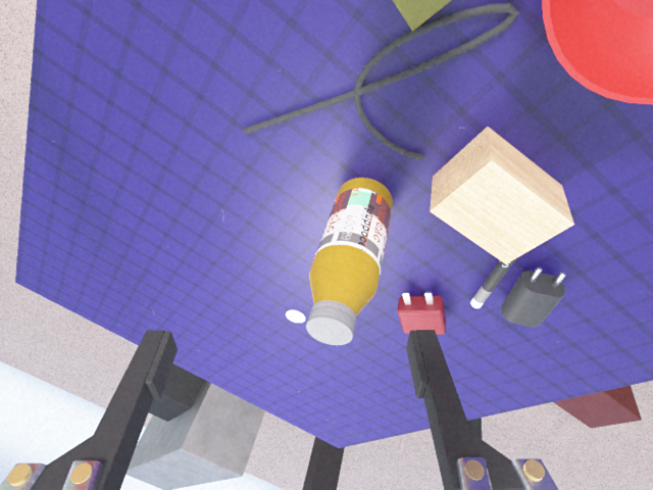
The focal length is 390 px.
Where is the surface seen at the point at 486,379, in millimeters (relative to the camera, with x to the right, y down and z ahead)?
(200, 168, 487)

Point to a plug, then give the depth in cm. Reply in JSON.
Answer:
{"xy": [533, 297], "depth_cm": 33.4}

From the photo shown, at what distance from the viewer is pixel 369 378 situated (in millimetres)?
556

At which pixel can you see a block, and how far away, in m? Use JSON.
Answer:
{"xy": [499, 198], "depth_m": 0.254}

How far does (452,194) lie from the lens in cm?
26.0

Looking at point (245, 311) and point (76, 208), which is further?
point (245, 311)

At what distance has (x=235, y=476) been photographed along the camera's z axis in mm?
1292

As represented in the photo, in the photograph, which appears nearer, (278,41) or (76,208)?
(278,41)

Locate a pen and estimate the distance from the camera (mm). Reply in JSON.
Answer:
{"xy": [491, 283], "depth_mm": 356}

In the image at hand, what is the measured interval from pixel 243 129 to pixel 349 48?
0.106m

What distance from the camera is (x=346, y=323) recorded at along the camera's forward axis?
0.776 ft

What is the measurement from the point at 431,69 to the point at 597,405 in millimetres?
1596

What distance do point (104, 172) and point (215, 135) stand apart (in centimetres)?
14.5

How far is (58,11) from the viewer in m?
0.283

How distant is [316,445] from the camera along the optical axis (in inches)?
88.21

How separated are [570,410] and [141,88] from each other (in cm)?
171.8

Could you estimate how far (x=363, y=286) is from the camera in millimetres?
255

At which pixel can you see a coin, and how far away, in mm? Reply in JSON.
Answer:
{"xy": [295, 315], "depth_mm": 485}

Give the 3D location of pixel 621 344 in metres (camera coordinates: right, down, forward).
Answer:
(0.293, 0.099, 0.386)

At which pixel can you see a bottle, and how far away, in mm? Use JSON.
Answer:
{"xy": [349, 259], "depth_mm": 256}

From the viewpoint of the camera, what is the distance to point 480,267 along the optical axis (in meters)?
0.360

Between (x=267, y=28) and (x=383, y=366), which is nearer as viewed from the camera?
(x=267, y=28)
